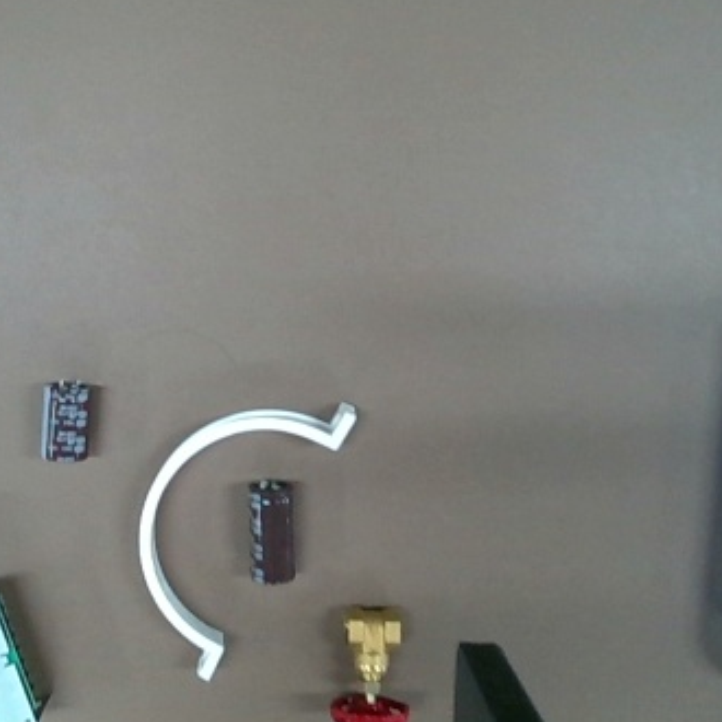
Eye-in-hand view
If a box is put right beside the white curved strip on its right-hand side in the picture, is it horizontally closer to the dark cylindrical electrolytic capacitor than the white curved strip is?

yes

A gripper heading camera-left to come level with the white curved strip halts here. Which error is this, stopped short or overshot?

stopped short

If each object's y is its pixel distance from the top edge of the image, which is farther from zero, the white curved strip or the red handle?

the red handle

